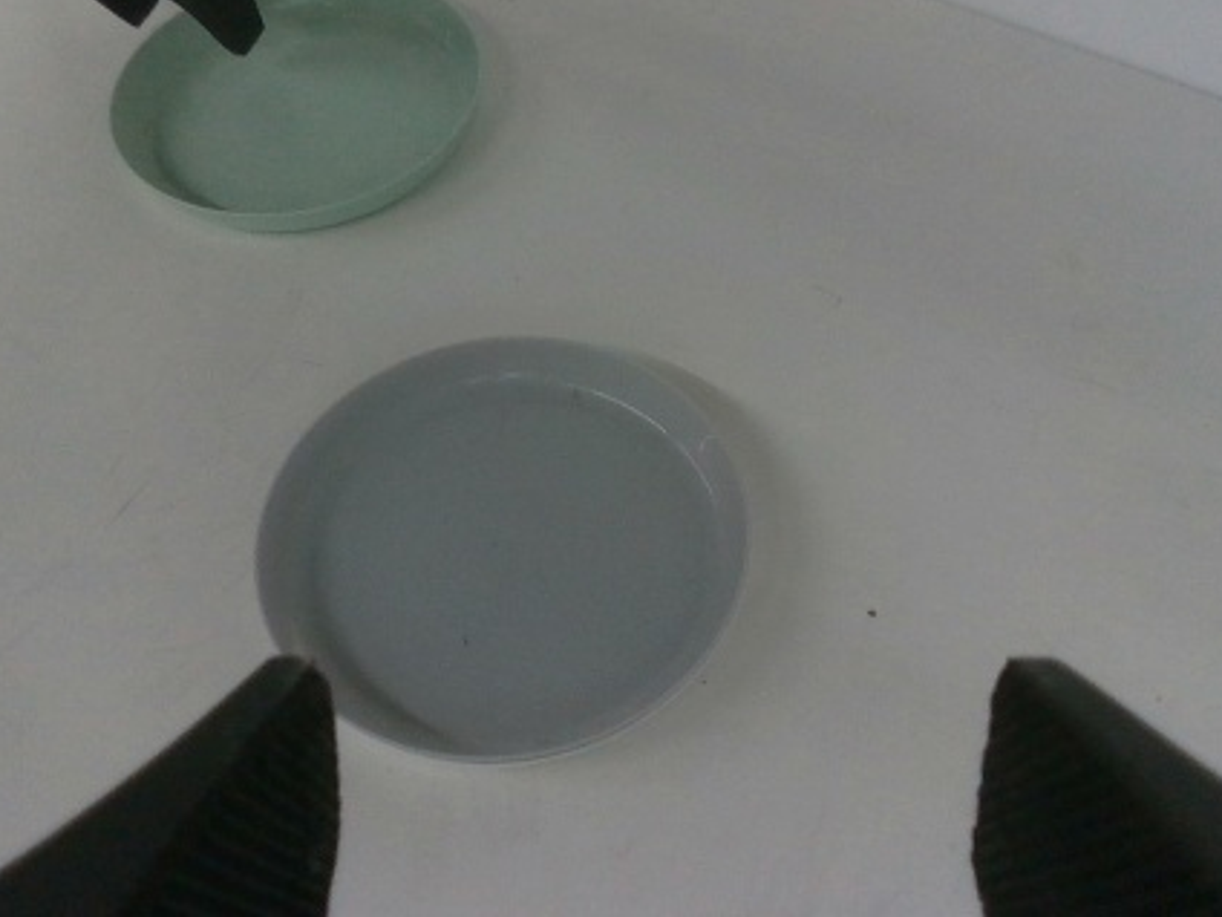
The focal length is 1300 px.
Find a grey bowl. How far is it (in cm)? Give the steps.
Position in the image: (505, 543)
Endpoints: (257, 549), (747, 549)
Size in the image = 747 - 257 = 490 px
Actual size ≈ 18.3 cm
Depth = focal length * actual size / size in the image = 1300 * 18.3 / 490 = 48.6 cm
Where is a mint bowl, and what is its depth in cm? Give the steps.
Position in the image: (298, 96)
Endpoints: (113, 100), (476, 100)
Size in the image = 476 - 113 = 363 px
Actual size ≈ 18.4 cm
Depth = focal length * actual size / size in the image = 1300 * 18.4 / 363 = 65.9 cm
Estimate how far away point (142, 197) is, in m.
0.641
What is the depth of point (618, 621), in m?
0.479
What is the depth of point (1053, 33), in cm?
66.5
